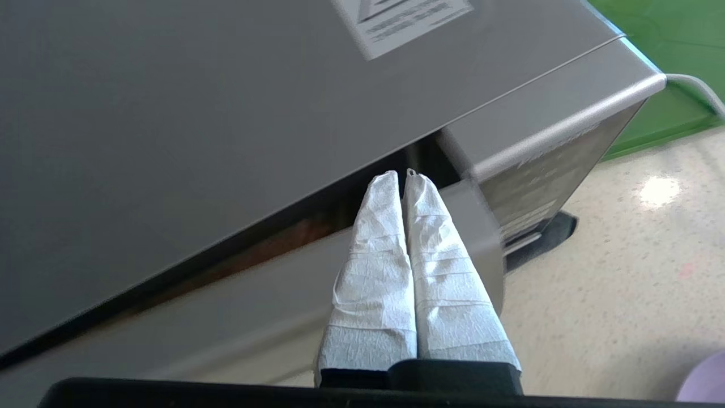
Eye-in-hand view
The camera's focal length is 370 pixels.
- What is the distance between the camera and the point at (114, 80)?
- Measured from the camera, the point at (114, 80) is 9.3 in away.
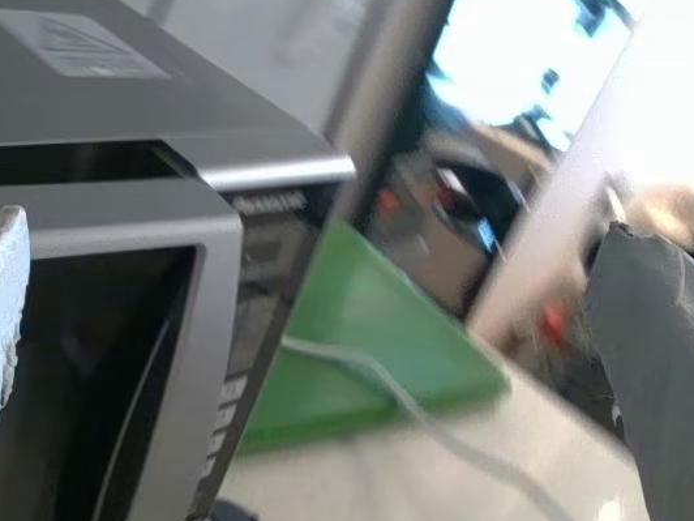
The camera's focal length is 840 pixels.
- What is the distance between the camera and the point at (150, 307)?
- Measured from the camera, the point at (150, 307) is 12.0 in away.
